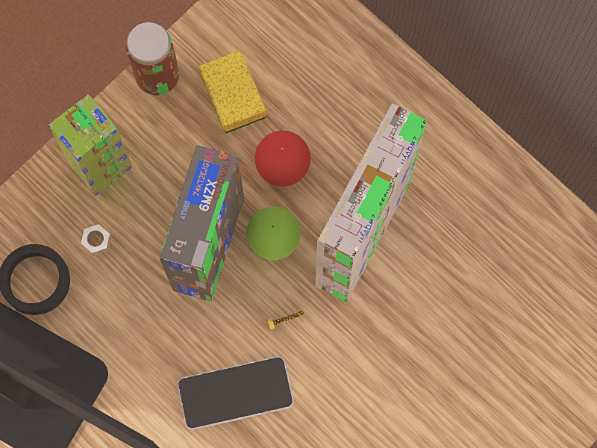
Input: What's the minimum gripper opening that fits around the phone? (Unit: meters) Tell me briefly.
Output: The width across the phone works out to 0.08 m.
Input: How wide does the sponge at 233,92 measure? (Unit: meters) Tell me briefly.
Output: The sponge at 233,92 measures 0.07 m across.
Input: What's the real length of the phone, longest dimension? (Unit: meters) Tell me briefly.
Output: Along its longest axis, the phone measures 0.16 m.
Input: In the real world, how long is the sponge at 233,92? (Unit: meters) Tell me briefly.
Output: The maximum extent of the sponge at 233,92 is roughly 0.11 m.
